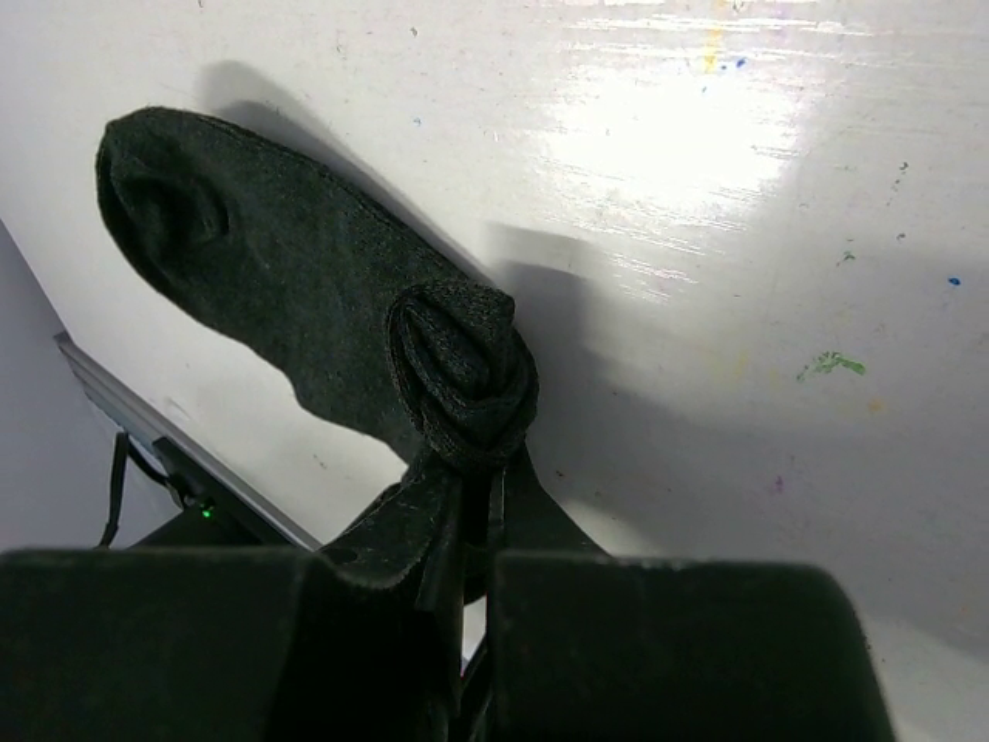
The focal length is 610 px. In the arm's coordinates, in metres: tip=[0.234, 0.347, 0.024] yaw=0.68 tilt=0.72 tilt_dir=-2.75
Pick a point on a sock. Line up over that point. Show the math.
Sock: pixel (396, 348)
Where the gripper would land: (519, 414)
Gap right in the image ≈ -0.011 m
Gap up in the image ≈ 0.032 m
Image right, in the arm's axes = (cos(yaw), sin(yaw)) = (cos(0.68), sin(0.68)) = (0.778, 0.629)
Image up, in the arm's axes = (-sin(yaw), cos(yaw)) = (-0.629, 0.778)
Move = gap right × image right + gap up × image up = -0.011 × (0.778, 0.629) + 0.032 × (-0.629, 0.778) = (-0.029, 0.018) m
Target = tip + move = (0.234, 0.347) + (-0.029, 0.018) = (0.205, 0.365) m
Distance to move = √((-0.029)² + 0.018²) = 0.034 m
Lined up to begin with (within 0.02 m)? 0.034 ≥ 0.02, so no
